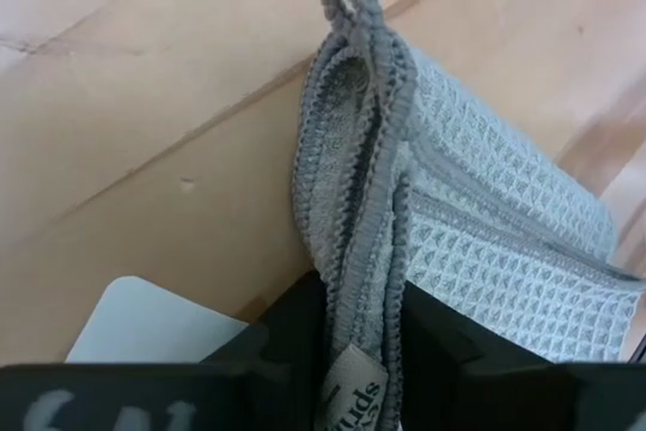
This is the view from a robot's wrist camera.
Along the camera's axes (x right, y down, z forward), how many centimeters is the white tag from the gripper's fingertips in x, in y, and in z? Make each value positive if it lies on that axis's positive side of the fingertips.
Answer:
(-0.1, 1.7, -2.9)
